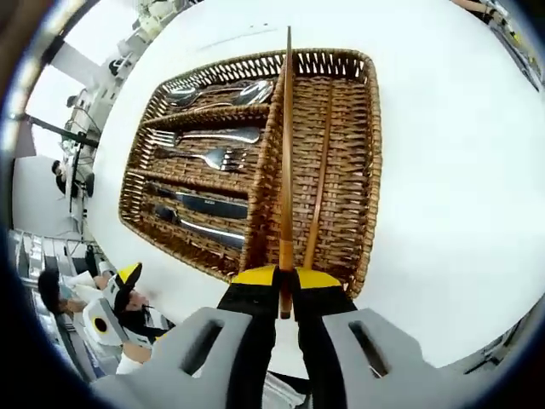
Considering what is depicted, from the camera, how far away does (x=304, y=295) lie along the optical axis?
7.9 cm

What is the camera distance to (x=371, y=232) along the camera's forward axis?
0.377ft

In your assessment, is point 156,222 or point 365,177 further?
point 156,222

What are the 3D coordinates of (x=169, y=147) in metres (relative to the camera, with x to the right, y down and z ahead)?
(-0.182, -0.068, 0.244)

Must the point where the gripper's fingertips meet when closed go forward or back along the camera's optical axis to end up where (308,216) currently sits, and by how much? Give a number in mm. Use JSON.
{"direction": "forward", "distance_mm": 50}

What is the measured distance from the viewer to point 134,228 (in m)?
0.188

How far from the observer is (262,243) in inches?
6.79

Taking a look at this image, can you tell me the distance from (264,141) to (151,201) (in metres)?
0.233

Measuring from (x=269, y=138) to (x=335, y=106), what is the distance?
3.71 inches

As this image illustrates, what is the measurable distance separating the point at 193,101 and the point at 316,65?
0.654 feet

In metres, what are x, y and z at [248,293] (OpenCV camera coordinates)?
(-0.017, 0.052, 0.078)

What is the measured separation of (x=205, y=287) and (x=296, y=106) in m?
0.264

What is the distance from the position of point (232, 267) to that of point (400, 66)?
349mm

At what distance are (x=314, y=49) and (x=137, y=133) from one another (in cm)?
29.9

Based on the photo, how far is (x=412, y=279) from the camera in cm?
14.7

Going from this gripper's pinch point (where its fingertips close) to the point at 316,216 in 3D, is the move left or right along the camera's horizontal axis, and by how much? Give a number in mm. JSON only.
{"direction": "right", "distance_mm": 21}

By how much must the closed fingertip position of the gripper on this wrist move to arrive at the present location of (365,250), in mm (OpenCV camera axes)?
(48, -12, -13)

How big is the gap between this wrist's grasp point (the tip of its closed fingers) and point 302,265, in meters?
0.046

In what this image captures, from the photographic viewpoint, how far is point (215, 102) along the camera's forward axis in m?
0.234

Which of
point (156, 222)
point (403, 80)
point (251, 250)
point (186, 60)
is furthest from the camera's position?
point (186, 60)

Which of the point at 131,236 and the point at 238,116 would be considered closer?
the point at 238,116

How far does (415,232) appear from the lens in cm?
15.6

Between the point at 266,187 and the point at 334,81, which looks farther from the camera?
the point at 334,81

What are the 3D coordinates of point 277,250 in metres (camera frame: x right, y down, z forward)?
(-0.006, 0.062, 0.178)

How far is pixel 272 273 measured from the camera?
0.326 feet

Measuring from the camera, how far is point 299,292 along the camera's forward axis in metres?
0.081

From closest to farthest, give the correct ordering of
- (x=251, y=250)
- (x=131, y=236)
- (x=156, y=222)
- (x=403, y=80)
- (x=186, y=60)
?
(x=251, y=250) → (x=403, y=80) → (x=156, y=222) → (x=131, y=236) → (x=186, y=60)
